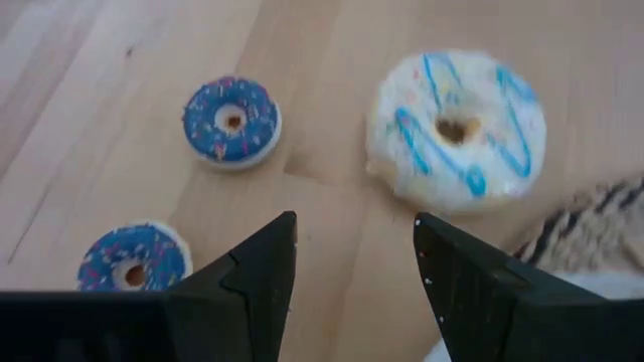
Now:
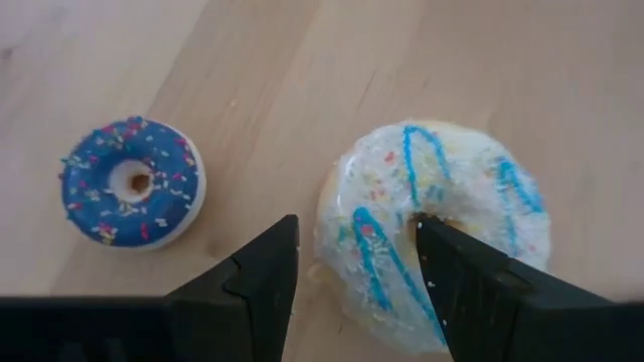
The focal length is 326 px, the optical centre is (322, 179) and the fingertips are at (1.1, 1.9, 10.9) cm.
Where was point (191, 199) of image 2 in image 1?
[275, 124]
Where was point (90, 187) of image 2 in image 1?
[204, 121]
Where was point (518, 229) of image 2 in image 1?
[518, 113]
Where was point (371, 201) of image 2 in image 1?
[406, 104]
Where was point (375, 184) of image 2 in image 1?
[408, 93]
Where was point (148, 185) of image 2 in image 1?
[240, 122]
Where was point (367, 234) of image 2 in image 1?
[407, 124]
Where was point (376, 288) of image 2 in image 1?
[419, 160]
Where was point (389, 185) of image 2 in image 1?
[418, 93]
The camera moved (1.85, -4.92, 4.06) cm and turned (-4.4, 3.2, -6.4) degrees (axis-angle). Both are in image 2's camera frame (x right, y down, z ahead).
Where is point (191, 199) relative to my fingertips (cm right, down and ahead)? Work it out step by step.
Match in image 1: (275, 124)
Lens distortion: small
With the camera's turn undone = (275, 124) rotated by (4.4, -3.2, 6.4) degrees = (263, 91)
Disparity in y = 91 - 199 = -108 px
Pixels from centre = 91 - 179 = -88 px
Depth = (focal length × move down - pixels from centre × move ahead) / disparity = (326 × (-4.92) - (-88) × 4.06) / (-108) = (-1603.92 - (-357.28)) / (-108) = -1246.64 / (-108) = 11.5 cm
Right of the camera = (x - centre x) × depth / focal length = (191 - 322) × 11.5 / 326 = -4.6 cm
Down from the camera = (y - centre y) × depth / focal length = (199 - 179) × 11.5 / 326 = 0.7 cm
From the fingertips = (right, down, depth) - fingertips = (-4.6, 0.7, 11.5) - (1.1, 1.9, 10.9) = (-5.7, -1.2, 0.6) cm
Between the fingers? no
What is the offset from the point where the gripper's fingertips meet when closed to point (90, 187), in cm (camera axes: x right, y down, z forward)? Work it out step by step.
Match in image 1: (204, 121)
Lens distortion: small
With the camera's turn undone = (204, 121) rotated by (4.4, -3.2, 6.4) degrees = (190, 79)
Disparity in y = 79 - 187 = -108 px
Pixels from centre = 79 - 179 = -100 px
Depth = (focal length × move down - pixels from centre × move ahead) / disparity = (326 × (-4.92) - (-100) × 4.06) / (-108) = (-1603.92 - (-406)) / (-108) = -1197.92 / (-108) = 11.1 cm
Right of the camera = (x - centre x) × depth / focal length = (90 - 322) × 11.1 / 326 = -7.9 cm
Down from the camera = (y - centre y) × depth / focal length = (187 - 179) × 11.1 / 326 = 0.3 cm
From the fingertips = (right, down, depth) - fingertips = (-7.9, 0.3, 11.1) - (1.1, 1.9, 10.9) = (-9.0, -1.6, 0.2) cm
Between the fingers? no
